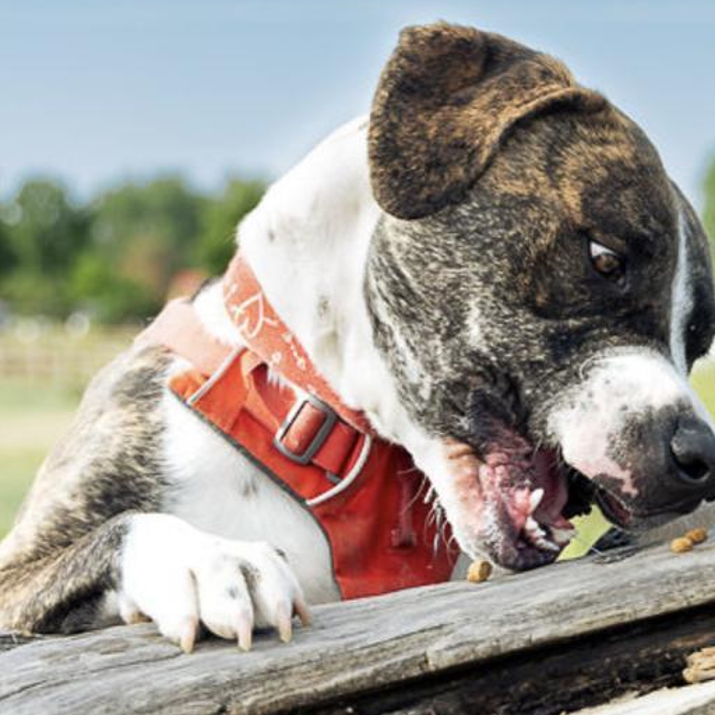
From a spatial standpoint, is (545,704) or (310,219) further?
(310,219)

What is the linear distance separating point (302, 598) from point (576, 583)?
455mm

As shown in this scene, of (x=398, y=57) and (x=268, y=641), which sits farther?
(x=398, y=57)

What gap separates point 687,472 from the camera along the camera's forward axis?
9.33ft

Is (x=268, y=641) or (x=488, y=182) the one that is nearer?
(x=268, y=641)

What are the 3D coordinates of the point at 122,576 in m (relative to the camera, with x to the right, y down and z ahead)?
(-0.40, 0.37, 2.82)

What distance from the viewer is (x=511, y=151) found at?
3140 millimetres

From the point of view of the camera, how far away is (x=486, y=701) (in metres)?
2.61

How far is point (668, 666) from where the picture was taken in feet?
8.74

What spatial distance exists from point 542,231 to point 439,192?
210 millimetres

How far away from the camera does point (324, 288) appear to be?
3.25 m

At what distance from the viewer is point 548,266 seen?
3.05 meters

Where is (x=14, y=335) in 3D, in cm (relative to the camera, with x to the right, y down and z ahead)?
(-782, -51, 3768)

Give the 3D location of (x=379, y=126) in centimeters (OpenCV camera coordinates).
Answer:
(4, -44, 310)

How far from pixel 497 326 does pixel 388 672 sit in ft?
2.52

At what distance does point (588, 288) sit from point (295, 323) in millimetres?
600

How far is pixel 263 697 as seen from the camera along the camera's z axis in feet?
8.34

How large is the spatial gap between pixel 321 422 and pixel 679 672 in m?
0.90

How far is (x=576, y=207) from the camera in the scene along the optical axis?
3.05 metres

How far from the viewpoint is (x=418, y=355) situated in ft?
10.2

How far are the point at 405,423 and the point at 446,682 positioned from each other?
2.17 feet
